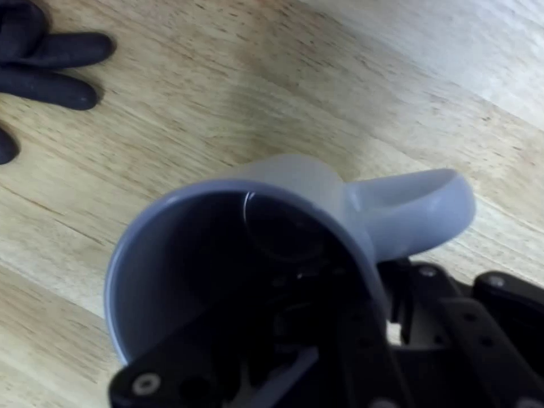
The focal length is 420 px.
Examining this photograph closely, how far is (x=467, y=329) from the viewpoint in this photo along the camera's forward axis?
0.092 metres

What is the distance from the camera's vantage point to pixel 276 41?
10.32 inches

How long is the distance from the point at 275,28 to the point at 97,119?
0.133 meters

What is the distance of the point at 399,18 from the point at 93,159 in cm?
21.9

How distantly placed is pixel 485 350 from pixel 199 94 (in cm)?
23.2

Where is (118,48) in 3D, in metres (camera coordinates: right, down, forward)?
(-0.099, -0.101, 0.274)

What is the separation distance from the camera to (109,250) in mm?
299

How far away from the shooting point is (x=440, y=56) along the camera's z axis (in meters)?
0.253

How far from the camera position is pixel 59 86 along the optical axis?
0.873 ft

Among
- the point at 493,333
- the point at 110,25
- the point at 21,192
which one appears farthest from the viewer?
the point at 21,192

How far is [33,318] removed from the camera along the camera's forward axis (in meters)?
0.315

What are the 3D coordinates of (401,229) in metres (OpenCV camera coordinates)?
(0.046, 0.009, 0.146)

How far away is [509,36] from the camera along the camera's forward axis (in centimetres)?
24.7

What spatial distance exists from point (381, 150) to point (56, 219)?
0.230 meters

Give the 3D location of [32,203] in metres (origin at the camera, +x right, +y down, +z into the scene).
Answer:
(-0.169, -0.001, 0.299)

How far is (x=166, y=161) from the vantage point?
0.928 feet

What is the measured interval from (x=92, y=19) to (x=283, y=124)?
0.461ft

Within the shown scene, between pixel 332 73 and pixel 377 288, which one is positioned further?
pixel 332 73

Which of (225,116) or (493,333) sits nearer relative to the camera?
(493,333)

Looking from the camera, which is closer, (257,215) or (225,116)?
(257,215)

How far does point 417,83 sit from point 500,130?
60 mm

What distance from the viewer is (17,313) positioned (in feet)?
1.035

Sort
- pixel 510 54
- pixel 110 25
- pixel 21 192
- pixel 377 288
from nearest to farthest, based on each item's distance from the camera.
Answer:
pixel 377 288, pixel 510 54, pixel 110 25, pixel 21 192
